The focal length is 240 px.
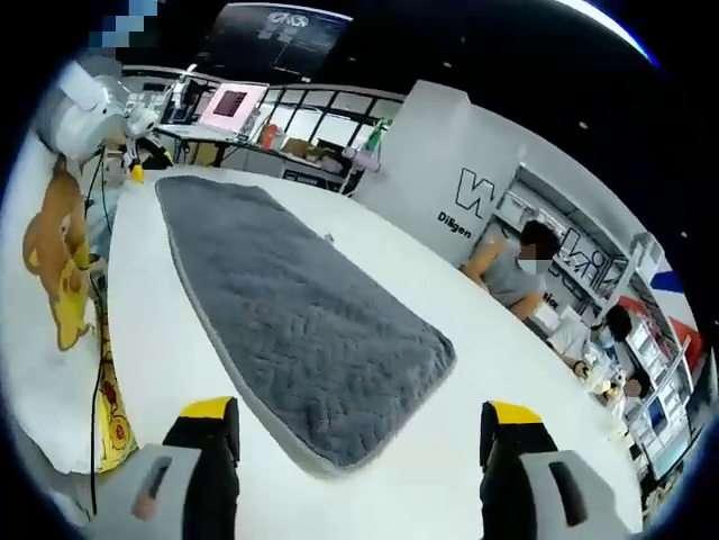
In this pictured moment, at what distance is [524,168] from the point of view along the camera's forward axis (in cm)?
161.3

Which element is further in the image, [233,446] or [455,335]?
[455,335]

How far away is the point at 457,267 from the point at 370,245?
216.7 cm

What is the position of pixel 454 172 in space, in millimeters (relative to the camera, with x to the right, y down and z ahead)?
(1098, -1369, 2363)

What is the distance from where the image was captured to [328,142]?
3444 mm

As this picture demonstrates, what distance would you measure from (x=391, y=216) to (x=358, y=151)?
2.970 feet

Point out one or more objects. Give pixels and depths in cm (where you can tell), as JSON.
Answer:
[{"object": "table", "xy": [472, 371], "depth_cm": 35.6}, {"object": "towel", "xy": [298, 321], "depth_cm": 25.2}, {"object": "monitor", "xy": [230, 104]}]

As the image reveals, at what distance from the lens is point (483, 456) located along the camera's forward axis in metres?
0.071

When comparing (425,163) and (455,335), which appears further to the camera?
(425,163)

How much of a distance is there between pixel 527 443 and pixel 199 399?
20.3 cm

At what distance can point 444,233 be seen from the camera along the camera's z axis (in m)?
2.563

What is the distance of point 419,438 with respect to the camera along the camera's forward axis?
0.205m

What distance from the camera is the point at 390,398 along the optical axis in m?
0.217

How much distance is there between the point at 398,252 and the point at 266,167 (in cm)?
191.0

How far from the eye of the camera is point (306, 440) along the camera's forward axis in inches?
5.66

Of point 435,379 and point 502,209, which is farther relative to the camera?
point 502,209

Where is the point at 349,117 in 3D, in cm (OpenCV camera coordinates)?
(-18.5, -304.9, 337.4)

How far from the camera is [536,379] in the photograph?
17.69 inches
